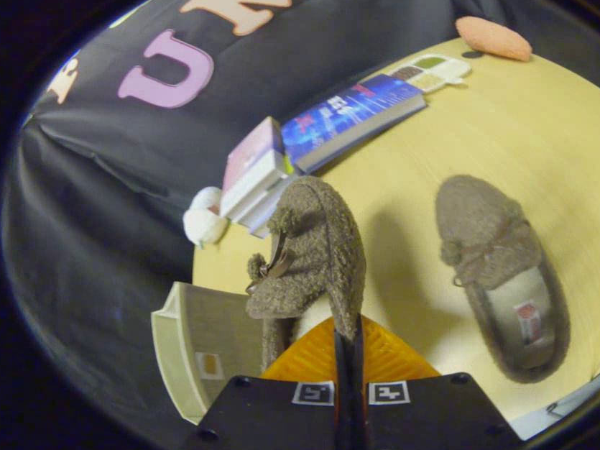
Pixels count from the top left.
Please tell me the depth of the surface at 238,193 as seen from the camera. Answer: about 17.5 inches
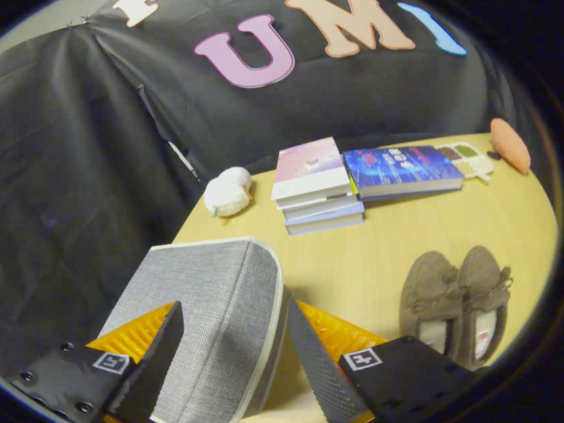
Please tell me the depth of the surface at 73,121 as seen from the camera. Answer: about 17.0 inches
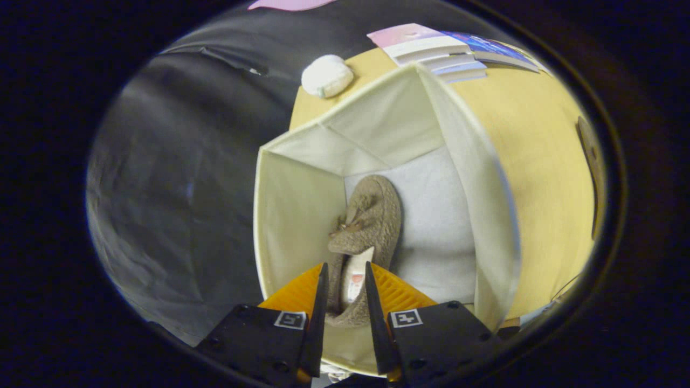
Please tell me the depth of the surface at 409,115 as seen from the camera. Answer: about 5.3 inches
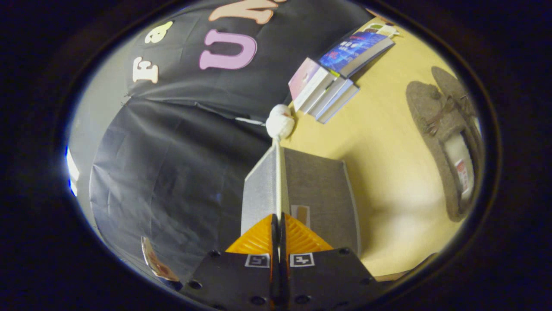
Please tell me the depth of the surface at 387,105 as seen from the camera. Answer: about 8.3 inches
